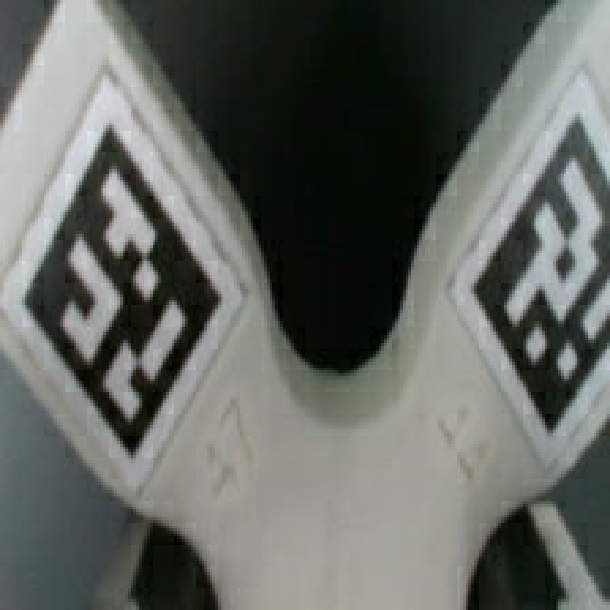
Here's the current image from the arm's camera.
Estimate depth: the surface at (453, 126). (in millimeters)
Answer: 102 mm
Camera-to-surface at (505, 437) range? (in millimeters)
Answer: 67 mm
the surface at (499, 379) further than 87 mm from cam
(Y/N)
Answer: N
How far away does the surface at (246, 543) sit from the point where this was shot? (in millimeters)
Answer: 69 mm
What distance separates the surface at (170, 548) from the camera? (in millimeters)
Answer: 69 mm
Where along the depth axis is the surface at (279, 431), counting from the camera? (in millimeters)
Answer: 66 mm
